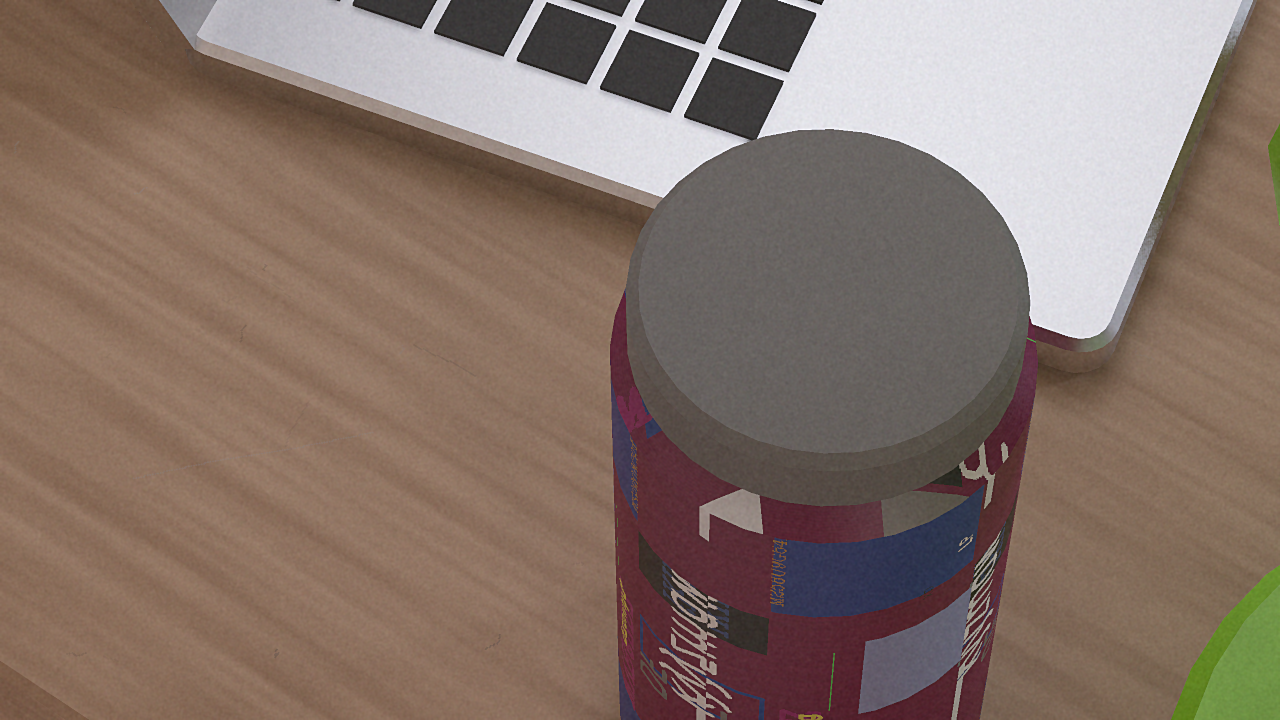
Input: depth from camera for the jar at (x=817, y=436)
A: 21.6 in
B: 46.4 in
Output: A: 21.6 in
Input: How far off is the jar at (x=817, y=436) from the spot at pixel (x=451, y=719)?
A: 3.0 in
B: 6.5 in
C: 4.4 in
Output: B: 6.5 in
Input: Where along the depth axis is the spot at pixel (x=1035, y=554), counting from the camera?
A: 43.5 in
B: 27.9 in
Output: B: 27.9 in
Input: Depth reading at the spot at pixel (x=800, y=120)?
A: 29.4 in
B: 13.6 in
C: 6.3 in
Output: A: 29.4 in
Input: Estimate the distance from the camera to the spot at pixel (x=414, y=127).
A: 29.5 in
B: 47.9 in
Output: A: 29.5 in
